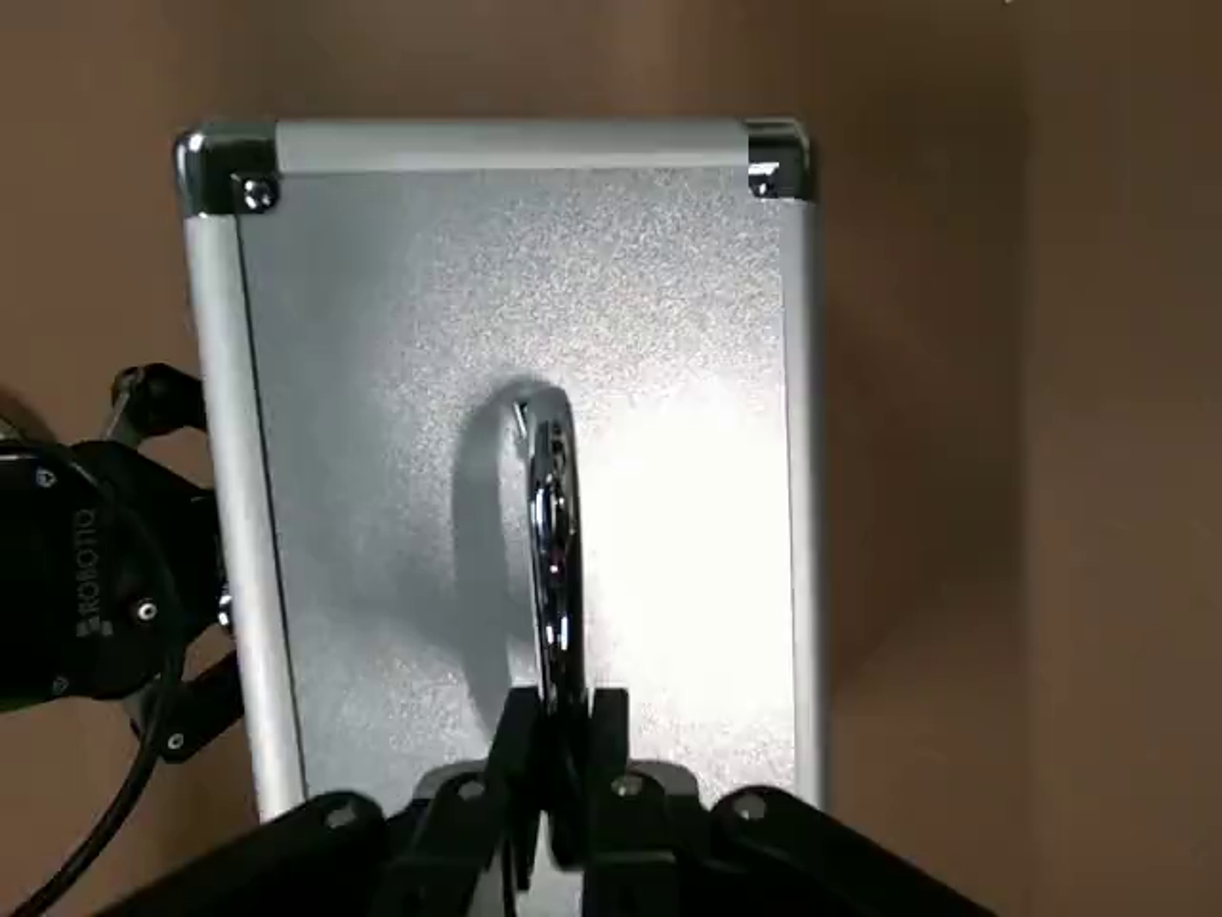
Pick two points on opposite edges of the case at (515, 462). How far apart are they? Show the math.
Real size ~ 13.8 cm
Opposite edges: (215, 471), (816, 454)
Apparent size = sqrt((816 - 215)**2 + (471 - 454)**2) = 601 px
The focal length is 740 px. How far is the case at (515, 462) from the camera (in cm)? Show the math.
Distance from the camera = focal length * real size / apparent size = 740 * 13.8 / 601 = 17.0 cm
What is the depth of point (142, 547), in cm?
23.9
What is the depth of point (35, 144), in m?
0.439
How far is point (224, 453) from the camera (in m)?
0.162
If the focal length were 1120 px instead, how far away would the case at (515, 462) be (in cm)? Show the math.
Distance from the camera = focal length * real size / apparent size = 1120 * 13.8 / 601 = 25.7 cm
